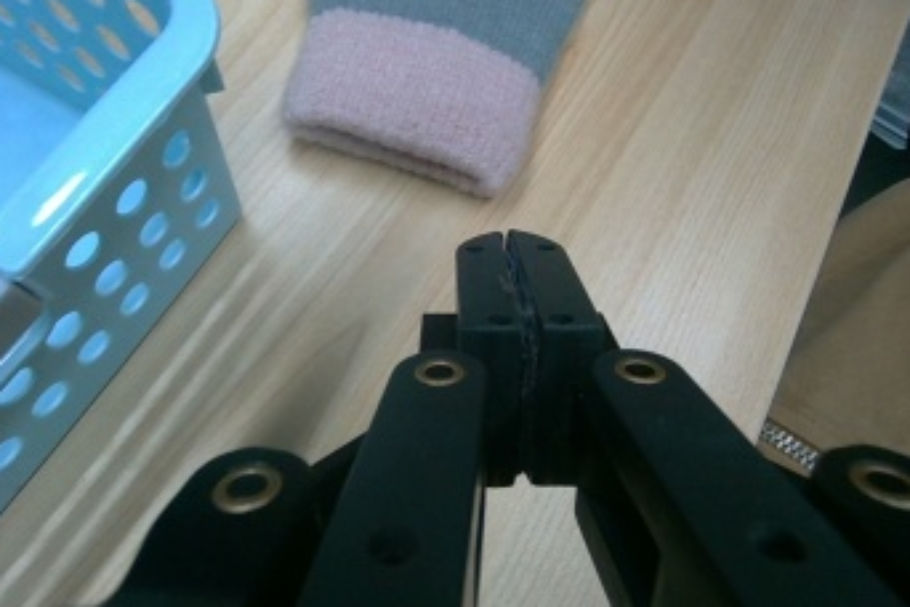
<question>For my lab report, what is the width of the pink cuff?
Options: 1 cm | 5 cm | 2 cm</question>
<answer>5 cm</answer>
